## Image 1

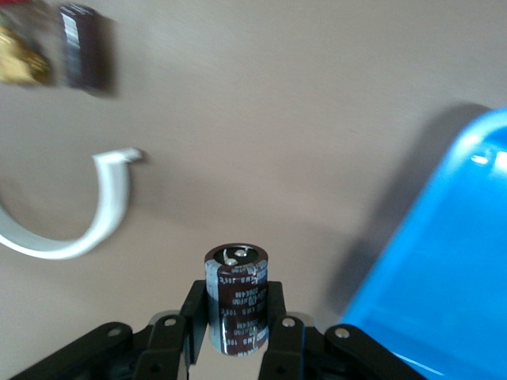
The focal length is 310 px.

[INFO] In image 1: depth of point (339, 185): 27 centimeters
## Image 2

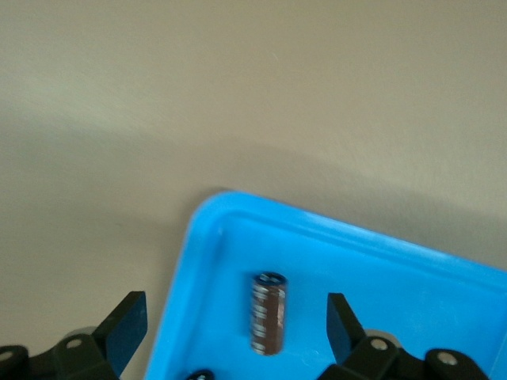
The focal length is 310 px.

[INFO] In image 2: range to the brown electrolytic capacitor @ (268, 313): 25 centimeters
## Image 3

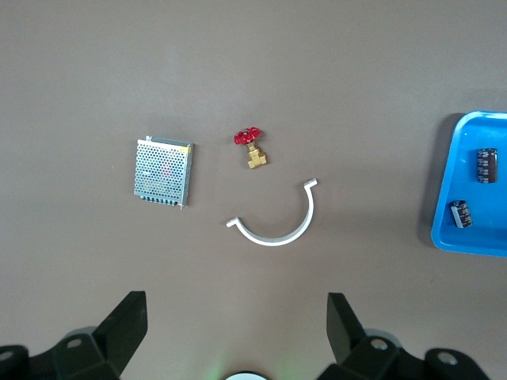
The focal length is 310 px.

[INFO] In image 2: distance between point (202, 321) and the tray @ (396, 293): 18 centimeters
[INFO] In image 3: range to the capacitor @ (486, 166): 56 centimeters
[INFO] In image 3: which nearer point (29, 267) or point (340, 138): Point (340, 138)
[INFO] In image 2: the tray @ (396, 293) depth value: 28 centimeters
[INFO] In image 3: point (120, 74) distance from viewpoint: 60 centimeters
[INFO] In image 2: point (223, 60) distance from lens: 25 centimeters
